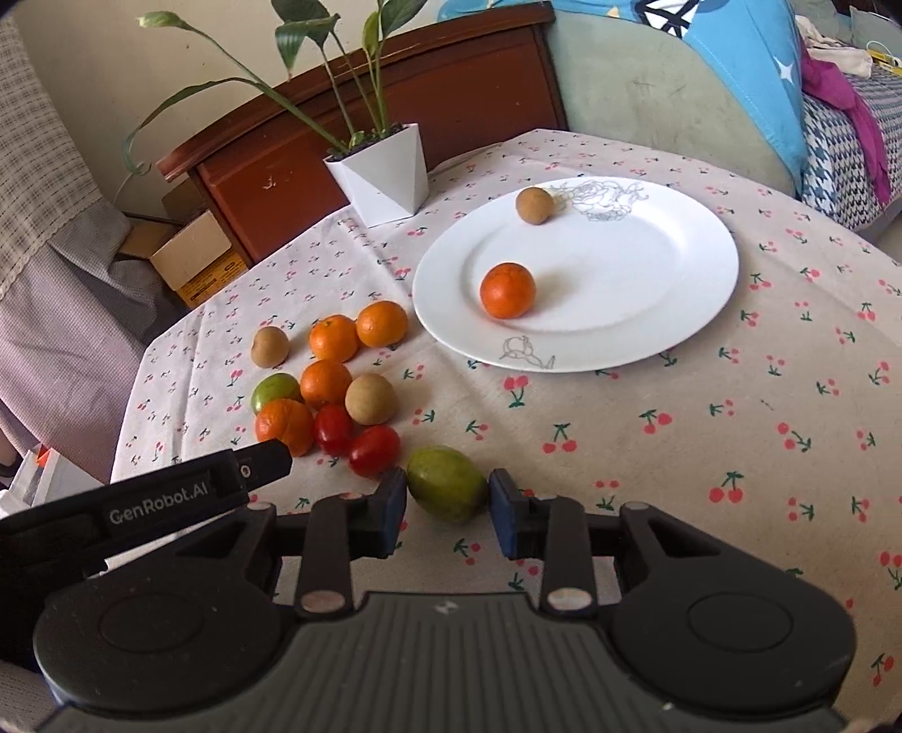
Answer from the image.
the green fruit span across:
31 millimetres
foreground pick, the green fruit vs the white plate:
the green fruit
